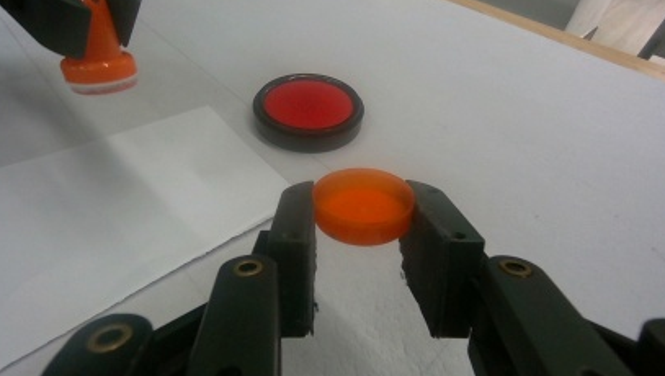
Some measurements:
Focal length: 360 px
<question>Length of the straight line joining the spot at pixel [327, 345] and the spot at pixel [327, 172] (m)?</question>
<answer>0.094 m.</answer>
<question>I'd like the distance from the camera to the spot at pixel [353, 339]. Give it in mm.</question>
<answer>135 mm.</answer>
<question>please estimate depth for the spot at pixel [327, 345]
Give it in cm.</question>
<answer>13.3 cm.</answer>
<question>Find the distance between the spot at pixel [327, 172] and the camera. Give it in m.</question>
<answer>0.198 m.</answer>
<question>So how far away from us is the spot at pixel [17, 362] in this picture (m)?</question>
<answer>0.120 m.</answer>
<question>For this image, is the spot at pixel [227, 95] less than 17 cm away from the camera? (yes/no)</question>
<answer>No.</answer>
